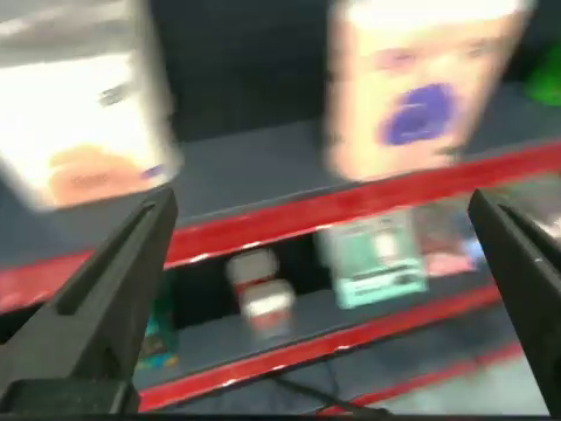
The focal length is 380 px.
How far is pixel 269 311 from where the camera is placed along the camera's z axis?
0.704 m

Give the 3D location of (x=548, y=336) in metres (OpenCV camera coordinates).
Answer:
(0.061, 0.029, 0.084)

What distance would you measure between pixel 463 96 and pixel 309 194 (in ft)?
0.617

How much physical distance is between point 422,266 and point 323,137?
1.394ft

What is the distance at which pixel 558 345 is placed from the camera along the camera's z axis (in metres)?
0.081

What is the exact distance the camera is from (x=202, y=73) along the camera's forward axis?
1.944ft

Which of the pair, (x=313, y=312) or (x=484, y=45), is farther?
(x=313, y=312)

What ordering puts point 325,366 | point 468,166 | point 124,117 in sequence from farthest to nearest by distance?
point 325,366, point 468,166, point 124,117

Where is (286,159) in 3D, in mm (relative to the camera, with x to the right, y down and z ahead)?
(9, -62, 479)

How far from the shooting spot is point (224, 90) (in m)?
0.578

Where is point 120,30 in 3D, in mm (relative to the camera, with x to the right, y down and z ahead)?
(-145, -163, 358)

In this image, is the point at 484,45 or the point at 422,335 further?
the point at 422,335

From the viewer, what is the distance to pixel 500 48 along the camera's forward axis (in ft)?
1.115

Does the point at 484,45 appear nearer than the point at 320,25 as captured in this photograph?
Yes

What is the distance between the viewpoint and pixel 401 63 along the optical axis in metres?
0.336

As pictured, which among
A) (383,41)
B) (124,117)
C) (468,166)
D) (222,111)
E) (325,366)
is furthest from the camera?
(325,366)

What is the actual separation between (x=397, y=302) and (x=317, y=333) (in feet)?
0.590

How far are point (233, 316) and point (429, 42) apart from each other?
23.80 inches

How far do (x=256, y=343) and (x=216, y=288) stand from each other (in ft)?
0.467

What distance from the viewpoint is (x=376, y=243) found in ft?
2.560

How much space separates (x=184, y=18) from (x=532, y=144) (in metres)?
0.483

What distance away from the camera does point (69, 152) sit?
38.7 cm

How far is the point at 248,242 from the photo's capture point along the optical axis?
1.432 ft
